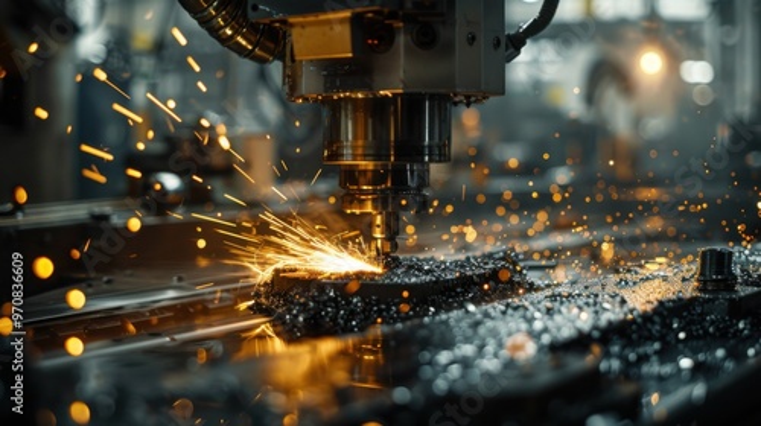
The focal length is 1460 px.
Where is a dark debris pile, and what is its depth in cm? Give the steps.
Location: (388, 292)
Endpoints: (254, 311), (522, 274)
Size in the image = sqrt((522 - 254)^2 + (311 - 274)^2) = 271 px
Actual size: about 21.0 cm
Depth = focal length * actual size / size in the image = 1460 * 21.0 / 271 = 113.1 cm
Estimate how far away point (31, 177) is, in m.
1.654
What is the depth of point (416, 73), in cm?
112.0
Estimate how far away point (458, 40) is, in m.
1.131
